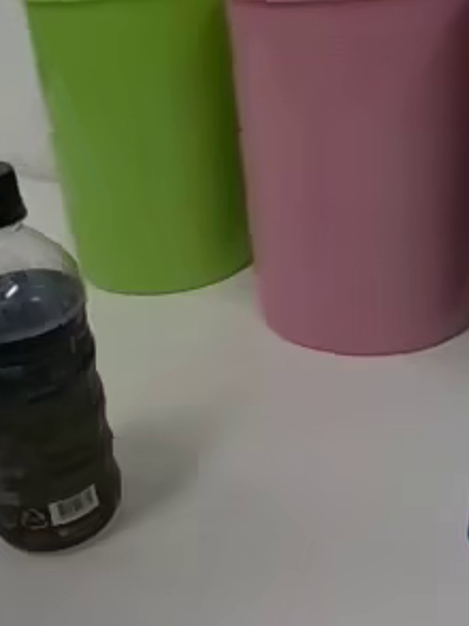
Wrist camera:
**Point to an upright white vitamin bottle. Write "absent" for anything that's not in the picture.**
absent

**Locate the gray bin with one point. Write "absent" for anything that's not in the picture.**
absent

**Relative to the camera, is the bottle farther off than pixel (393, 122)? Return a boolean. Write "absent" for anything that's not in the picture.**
false

